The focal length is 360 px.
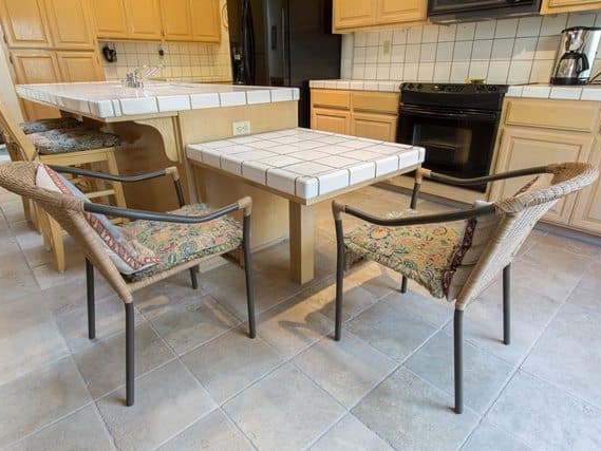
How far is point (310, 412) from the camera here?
116 centimetres

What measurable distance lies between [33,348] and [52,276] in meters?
0.60

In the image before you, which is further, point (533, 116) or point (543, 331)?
point (533, 116)

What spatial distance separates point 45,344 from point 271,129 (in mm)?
1445

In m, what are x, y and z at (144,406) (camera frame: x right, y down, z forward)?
(-0.52, 0.60, 1.18)

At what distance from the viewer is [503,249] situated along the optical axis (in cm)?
99

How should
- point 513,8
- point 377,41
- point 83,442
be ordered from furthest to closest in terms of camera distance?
point 377,41 → point 513,8 → point 83,442

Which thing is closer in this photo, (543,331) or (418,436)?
(418,436)

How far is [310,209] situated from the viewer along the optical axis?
1.75 meters

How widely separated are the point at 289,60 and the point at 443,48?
4.44 ft

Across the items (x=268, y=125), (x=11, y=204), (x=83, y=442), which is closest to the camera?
(x=83, y=442)

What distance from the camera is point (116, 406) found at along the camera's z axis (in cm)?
118

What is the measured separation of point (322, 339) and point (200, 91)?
1.41 metres

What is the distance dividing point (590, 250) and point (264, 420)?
2.23m

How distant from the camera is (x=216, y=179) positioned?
6.02ft

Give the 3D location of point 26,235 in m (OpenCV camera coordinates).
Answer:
(-1.84, 0.06, 2.39)

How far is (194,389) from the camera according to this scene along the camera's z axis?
1242mm

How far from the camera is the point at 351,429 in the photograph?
3.63 ft

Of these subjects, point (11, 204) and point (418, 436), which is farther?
point (11, 204)

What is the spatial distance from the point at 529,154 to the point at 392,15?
1611 millimetres

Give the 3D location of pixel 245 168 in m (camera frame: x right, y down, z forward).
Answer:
(-0.21, -0.22, 1.38)

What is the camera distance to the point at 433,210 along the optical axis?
2842 millimetres

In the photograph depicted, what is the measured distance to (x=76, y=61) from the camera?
3.78 m
